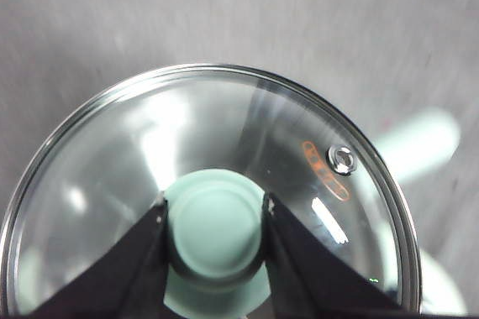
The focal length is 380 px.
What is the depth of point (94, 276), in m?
0.079
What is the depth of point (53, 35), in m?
0.372
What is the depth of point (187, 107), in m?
0.178
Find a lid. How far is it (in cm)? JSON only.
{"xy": [242, 123], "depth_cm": 18.0}
